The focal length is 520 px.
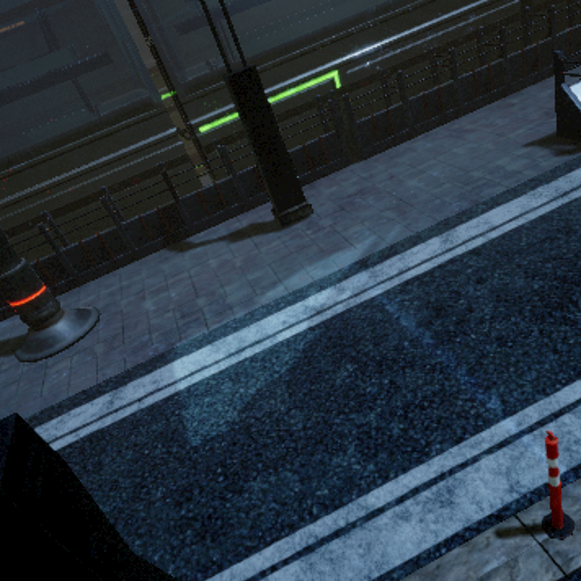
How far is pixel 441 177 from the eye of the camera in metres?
9.26

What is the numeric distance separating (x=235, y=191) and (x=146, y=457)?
21.5ft

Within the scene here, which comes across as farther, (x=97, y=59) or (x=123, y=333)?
(x=97, y=59)

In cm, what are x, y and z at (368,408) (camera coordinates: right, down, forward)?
(78, 119, 503)

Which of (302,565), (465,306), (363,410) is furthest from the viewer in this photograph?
(465,306)

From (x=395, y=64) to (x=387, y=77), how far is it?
104 cm

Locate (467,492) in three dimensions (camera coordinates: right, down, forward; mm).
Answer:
(1400, 1593, 3810)

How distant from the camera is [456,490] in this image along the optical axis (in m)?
3.86

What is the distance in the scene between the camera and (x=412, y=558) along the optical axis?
3543 millimetres

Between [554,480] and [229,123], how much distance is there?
411 inches

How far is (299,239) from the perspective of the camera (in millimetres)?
9138

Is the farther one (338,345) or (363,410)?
(338,345)

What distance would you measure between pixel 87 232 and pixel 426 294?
329 inches

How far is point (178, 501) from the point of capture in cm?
490

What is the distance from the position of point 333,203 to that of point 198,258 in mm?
2679

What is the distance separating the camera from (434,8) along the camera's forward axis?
1218 centimetres

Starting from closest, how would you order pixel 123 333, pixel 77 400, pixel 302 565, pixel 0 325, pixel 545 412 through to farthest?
pixel 302 565, pixel 545 412, pixel 77 400, pixel 123 333, pixel 0 325

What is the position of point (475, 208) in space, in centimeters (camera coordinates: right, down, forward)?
(280, -120, 784)

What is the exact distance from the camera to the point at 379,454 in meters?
4.47

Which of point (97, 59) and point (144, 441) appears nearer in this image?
point (144, 441)

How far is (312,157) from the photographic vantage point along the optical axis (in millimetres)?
11193

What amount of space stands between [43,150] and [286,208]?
21.0 ft

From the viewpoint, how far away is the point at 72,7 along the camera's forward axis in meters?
31.7
